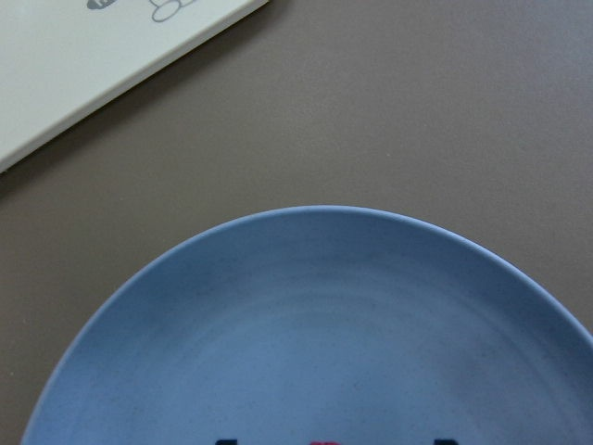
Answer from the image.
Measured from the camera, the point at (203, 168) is 22 cm away.
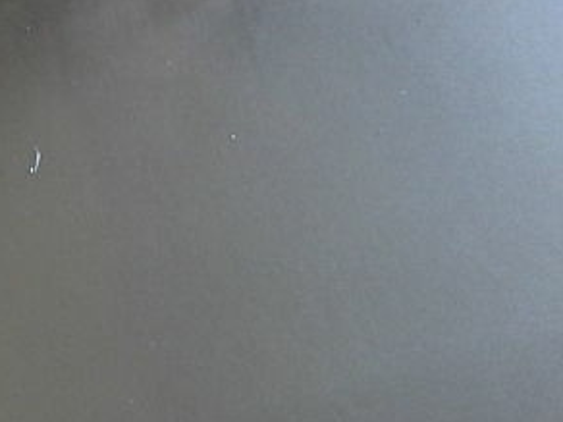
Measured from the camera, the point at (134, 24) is 36 cm away.
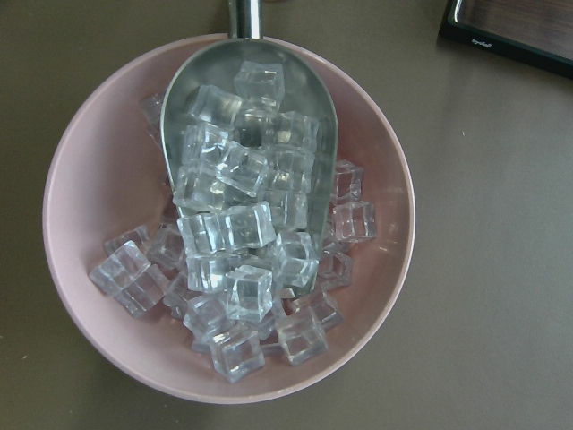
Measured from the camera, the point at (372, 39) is 34 cm away.
